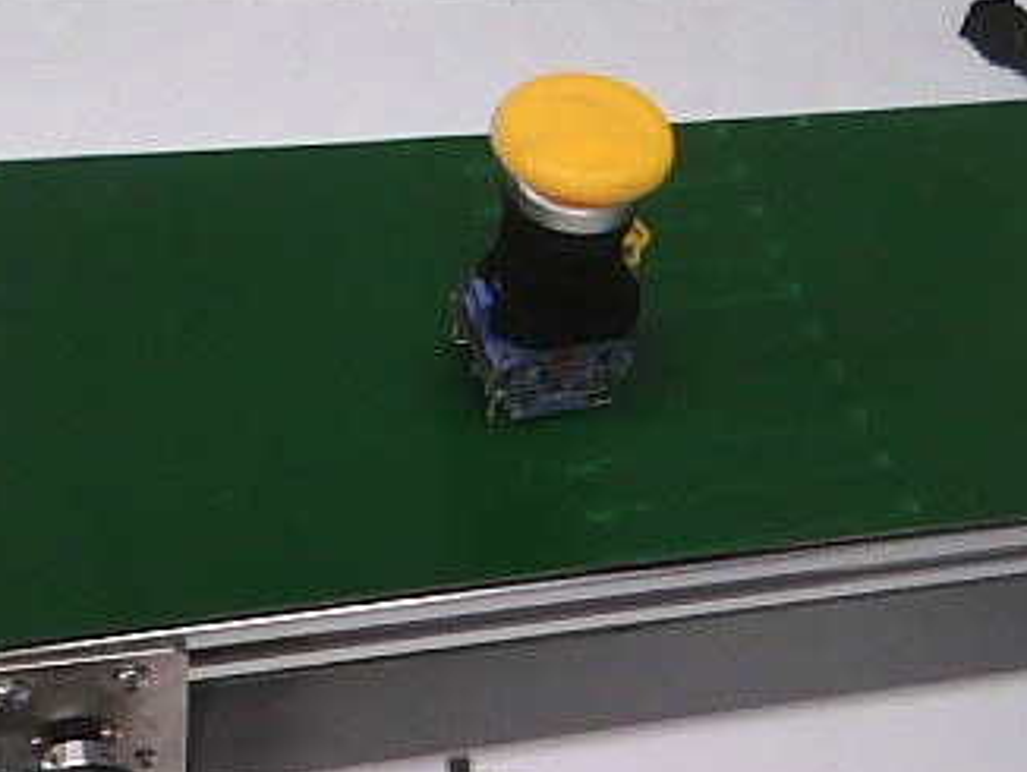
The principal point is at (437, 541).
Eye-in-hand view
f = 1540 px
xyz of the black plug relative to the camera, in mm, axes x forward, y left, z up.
[592, -216, 194]
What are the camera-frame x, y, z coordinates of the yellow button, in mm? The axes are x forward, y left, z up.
[315, -30, 82]
